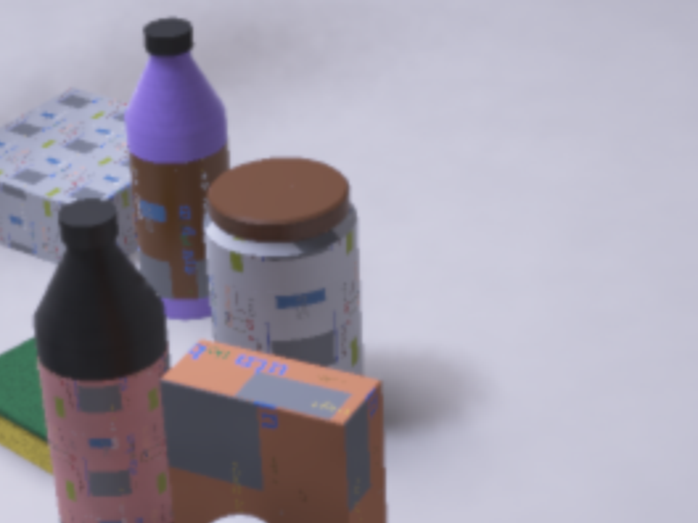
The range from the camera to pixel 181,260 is 1312 mm.
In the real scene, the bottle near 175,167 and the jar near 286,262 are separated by 156 mm, point to point.
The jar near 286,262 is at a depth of 1154 mm.
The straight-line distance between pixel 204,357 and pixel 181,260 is 343 mm.
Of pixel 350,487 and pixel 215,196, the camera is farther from pixel 215,196.
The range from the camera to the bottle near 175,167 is 1280 mm.
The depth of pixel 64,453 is 1088 mm.
